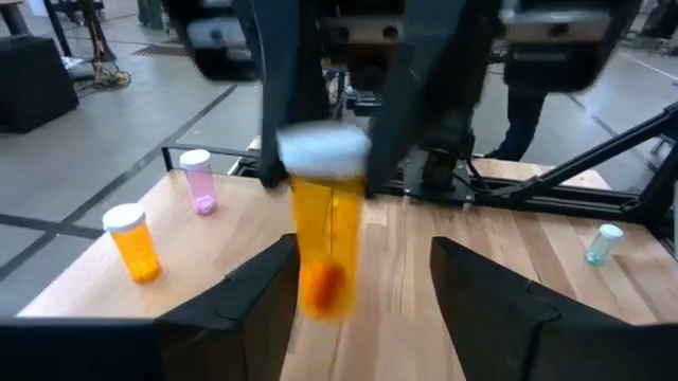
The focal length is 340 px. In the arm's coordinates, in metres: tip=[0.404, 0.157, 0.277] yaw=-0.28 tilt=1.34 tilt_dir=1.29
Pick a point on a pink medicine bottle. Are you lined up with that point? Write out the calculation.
Pink medicine bottle: pixel (194, 160)
Going straight down, the gripper lands: below the image
Offset right in the image ≈ -0.147 m
Offset up in the image ≈ 0.205 m
Image right, in the arm's axes = (cos(yaw), sin(yaw)) = (cos(-0.28), sin(-0.28)) = (0.961, -0.276)
Image up, in the arm's axes = (-sin(yaw), cos(yaw)) = (0.276, 0.961)
Move = offset right × image right + offset up × image up = -0.147 × (0.961, -0.276) + 0.205 × (0.276, 0.961) = (-0.085, 0.238) m
Target = tip + move = (0.404, 0.157) + (-0.085, 0.238) = (0.319, 0.395) m
Length of the move = √((-0.085)² + 0.238²) = 0.253 m
Lined up (within 0.02 m)? 0.253 ≥ 0.02, so no
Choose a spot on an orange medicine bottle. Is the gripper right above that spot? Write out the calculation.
Orange medicine bottle: pixel (125, 227)
Going straight down, the gripper lands: below the image
Offset right in the image ≈ -0.162 m
Offset up in the image ≈ 0.108 m
Image right, in the arm's axes = (cos(yaw), sin(yaw)) = (cos(-0.28), sin(-0.28)) = (0.961, -0.276)
Image up, in the arm's axes = (-sin(yaw), cos(yaw)) = (0.276, 0.961)
Move = offset right × image right + offset up × image up = -0.162 × (0.961, -0.276) + 0.108 × (0.276, 0.961) = (-0.126, 0.148) m
Target = tip + move = (0.404, 0.157) + (-0.126, 0.148) = (0.278, 0.305) m
Length of the move = √((-0.126)² + 0.148²) = 0.194 m
Lined up (within 0.02 m)? 0.194 ≥ 0.02, so no
